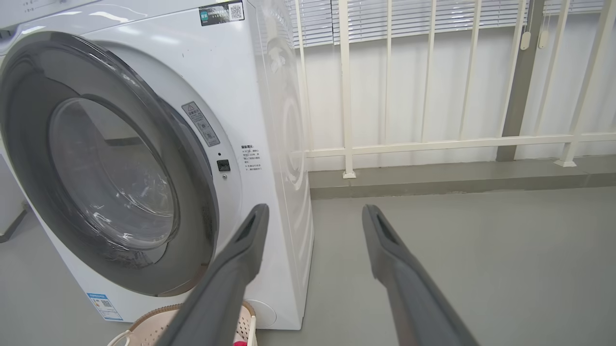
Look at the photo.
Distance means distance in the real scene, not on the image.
line length the spot at pixel (148,97) to the spot at pixel (464,208)	121.1 cm
nearer to lens (the spot at pixel (148,97) / the spot at pixel (464,208))	the spot at pixel (148,97)
the spot at pixel (238,164) range from camera	41.4 cm
